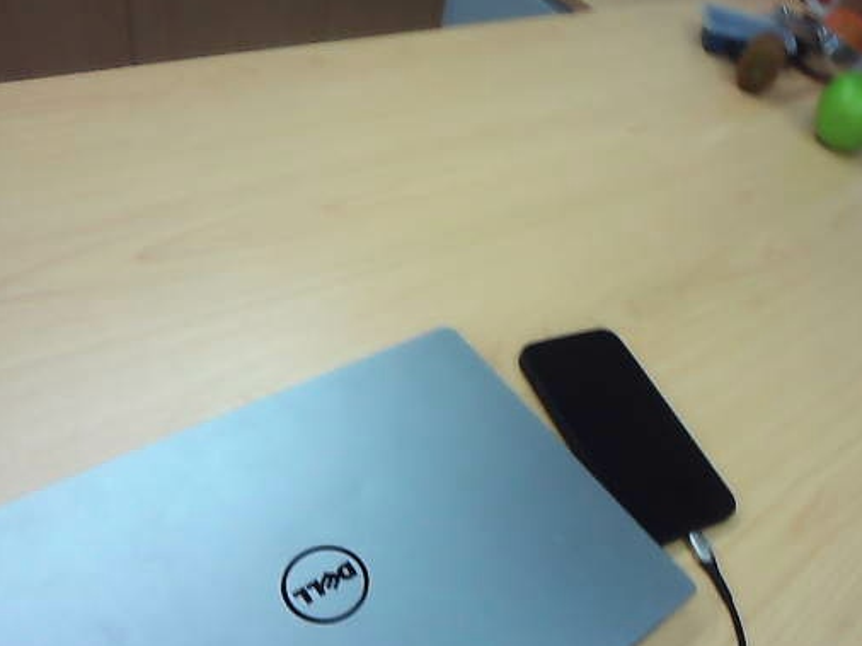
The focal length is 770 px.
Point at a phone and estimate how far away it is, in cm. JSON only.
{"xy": [627, 433], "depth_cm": 49.2}
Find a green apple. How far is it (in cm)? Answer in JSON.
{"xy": [857, 111], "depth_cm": 81.9}
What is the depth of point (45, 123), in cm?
56.1
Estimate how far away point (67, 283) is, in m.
0.471
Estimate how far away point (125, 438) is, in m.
0.414
